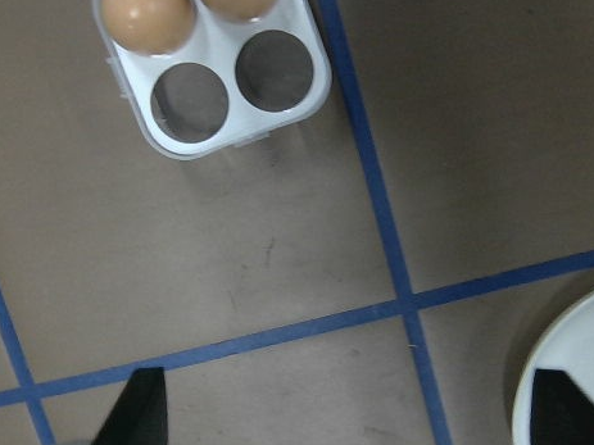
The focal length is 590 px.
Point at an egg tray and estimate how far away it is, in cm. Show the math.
Location: (258, 73)
Edges: (116, 77), (306, 1)
Apparent size = √((306 - 116)² + (77 - 1)²) = 205 px
Actual size ≈ 10.0 cm
Distance = focal length × actual size / apparent size = 590 × 10.0 / 205 = 28.8 cm
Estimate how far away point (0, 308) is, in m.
0.355
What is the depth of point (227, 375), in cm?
35.5
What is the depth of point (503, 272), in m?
0.337
